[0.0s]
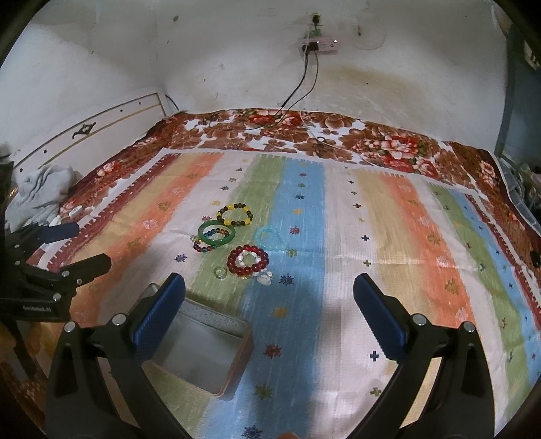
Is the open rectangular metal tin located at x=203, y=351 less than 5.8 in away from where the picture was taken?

No

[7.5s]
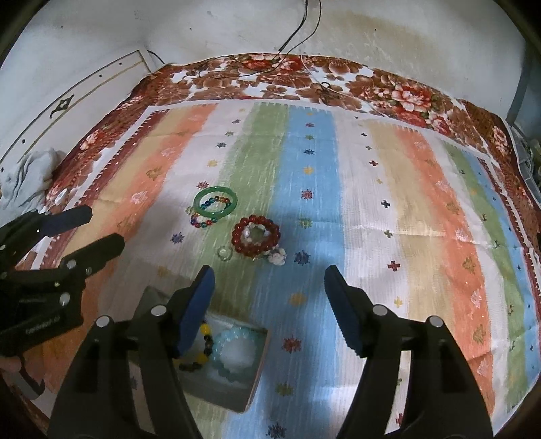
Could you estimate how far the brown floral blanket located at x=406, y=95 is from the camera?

22.3 in

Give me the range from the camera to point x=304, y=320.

9.0 in

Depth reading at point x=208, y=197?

13.7 in

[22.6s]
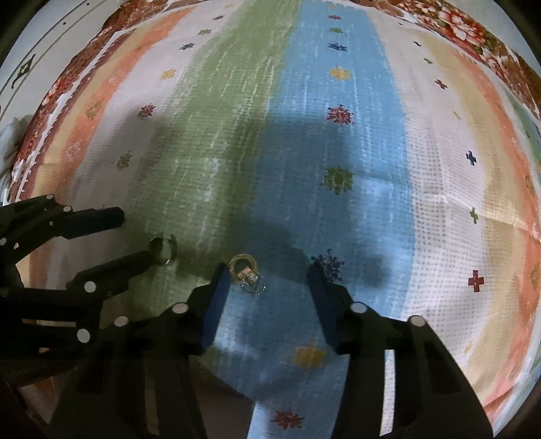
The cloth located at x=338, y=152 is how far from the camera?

5.4 in

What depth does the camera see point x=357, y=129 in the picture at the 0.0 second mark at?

31.8 in

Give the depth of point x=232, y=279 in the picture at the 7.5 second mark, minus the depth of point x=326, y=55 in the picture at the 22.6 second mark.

3.9 in

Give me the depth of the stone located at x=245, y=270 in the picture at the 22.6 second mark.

4.8 in

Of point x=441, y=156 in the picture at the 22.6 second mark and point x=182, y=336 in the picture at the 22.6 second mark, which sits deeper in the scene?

Point x=441, y=156 in the picture at the 22.6 second mark

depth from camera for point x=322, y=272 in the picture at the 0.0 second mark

12.8 in

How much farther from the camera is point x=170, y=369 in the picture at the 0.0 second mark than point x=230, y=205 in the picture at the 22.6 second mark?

2.3 in

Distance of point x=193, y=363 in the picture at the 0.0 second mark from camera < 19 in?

Yes

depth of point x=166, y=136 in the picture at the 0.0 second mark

34.5 in

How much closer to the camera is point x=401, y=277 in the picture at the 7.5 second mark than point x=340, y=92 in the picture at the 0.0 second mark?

23.0 in

